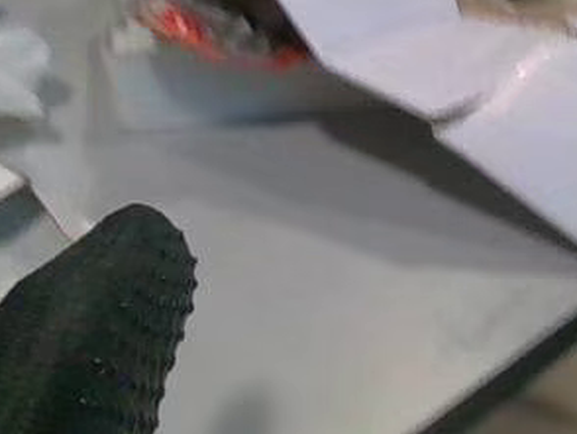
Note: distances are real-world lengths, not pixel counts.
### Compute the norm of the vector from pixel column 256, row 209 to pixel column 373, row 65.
0.056 m.

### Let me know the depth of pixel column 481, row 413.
0.191 m.

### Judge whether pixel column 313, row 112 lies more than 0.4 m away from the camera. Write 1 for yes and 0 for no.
0

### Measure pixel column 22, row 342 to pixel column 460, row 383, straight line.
0.135 m.

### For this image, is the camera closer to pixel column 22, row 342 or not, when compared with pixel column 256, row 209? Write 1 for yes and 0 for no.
1

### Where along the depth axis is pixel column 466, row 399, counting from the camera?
0.185 m.

